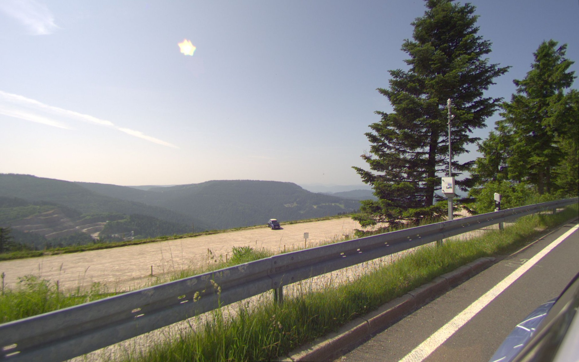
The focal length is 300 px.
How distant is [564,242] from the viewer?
724 cm

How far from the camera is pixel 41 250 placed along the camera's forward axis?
38559 mm

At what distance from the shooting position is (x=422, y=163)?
15.4 metres

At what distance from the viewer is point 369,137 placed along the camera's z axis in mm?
15687

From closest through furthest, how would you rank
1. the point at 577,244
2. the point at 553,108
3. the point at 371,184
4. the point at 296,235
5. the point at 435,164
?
1. the point at 577,244
2. the point at 435,164
3. the point at 371,184
4. the point at 553,108
5. the point at 296,235

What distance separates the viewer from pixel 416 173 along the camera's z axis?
18031mm

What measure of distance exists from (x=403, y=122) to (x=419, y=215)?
191 inches

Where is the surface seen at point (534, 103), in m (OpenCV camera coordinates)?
(23.18, -6.65, 27.85)

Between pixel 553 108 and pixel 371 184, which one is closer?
pixel 371 184

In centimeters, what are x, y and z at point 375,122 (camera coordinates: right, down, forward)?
(536, -317, 1787)

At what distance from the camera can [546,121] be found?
87.5 feet

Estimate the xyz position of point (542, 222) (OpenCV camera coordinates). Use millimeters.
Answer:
(8859, 1492, 10331)

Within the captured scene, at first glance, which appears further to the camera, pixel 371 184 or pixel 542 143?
pixel 542 143

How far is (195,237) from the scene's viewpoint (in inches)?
1864

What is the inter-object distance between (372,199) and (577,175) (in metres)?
39.0

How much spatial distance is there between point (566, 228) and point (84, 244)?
48.4 meters

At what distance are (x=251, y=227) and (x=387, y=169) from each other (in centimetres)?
4097

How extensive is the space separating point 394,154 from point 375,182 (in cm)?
174

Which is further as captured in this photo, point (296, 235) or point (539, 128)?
point (296, 235)

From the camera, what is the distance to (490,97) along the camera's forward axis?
1404cm

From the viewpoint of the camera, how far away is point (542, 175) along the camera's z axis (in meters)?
28.2

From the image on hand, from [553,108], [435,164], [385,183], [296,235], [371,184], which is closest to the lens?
[385,183]

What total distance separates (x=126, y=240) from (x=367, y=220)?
40.0 metres
